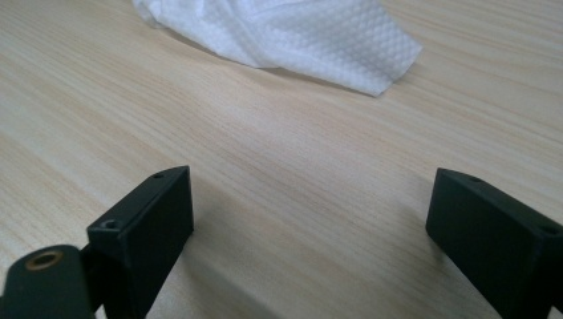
Input: Could you tell me how far apart the spot at pixel 529,126 and the tissue near 299,40 really are? No need to be exact. Write numbers in words.
Output: Four inches
Input: Could you tell me how far apart the spot at pixel 549,79 and the spot at pixel 401,68 really are? No need to be exact. Write numbers in words.
Output: Three inches
Input: Could you tell me how far apart the spot at pixel 205,133 and the spot at pixel 193,273 really are? No need to be exact. Write numbers in words.
Output: Two inches
Input: Please tell me the depth of the tissue near 299,40 as seen from the camera. No need to be exact. Write numbers in words.
Output: Five inches
Input: Quick one: depth of the spot at pixel 549,79? No need to be exact. Write numbers in words.
Output: Five inches
Input: The spot at pixel 193,273 — depth? No need to be exact. Write numbers in words.
Output: Four inches
Input: What is the depth value of the spot at pixel 300,153? No need to be exact. Write numbers in words.
Output: Five inches
Input: How far does the spot at pixel 529,126 lie from the point of view of this shot? No need to be exact. Write numbers in words.
Output: Five inches
